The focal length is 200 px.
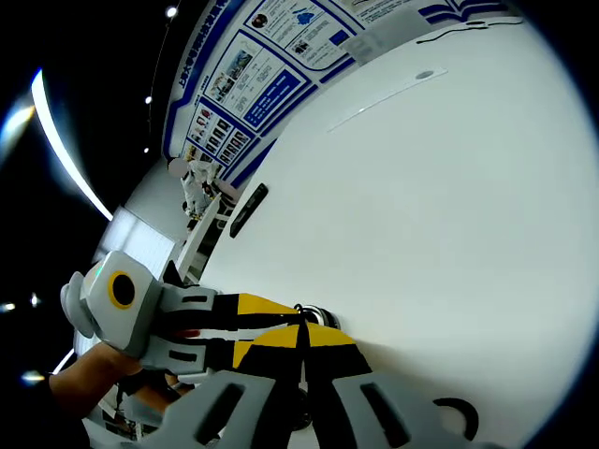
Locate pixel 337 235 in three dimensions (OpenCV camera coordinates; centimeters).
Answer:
(3.4, 0.3, 19.5)

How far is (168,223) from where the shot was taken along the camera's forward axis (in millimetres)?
3533

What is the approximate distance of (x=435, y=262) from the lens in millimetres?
104

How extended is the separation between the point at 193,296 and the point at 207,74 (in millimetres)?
2873

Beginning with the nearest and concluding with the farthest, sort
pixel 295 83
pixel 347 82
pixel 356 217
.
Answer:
pixel 356 217 < pixel 347 82 < pixel 295 83

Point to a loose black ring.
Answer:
(458, 412)

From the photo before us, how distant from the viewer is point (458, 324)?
7.3cm

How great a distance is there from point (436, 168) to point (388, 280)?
10.4cm

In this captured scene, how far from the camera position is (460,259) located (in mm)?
91

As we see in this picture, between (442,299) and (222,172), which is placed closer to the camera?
(442,299)

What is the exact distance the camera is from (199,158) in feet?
11.02

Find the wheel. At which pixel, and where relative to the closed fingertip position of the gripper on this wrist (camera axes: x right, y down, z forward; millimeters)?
(314, 313), offset (4, -2, 9)

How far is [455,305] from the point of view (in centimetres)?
8.0

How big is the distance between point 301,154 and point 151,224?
14.188 feet

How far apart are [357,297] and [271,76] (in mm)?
2442

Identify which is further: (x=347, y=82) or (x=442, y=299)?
(x=347, y=82)

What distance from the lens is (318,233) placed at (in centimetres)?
22.1

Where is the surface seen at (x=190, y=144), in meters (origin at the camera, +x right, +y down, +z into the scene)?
(-2.135, -1.654, 3.045)

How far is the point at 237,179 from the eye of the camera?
144.10 inches
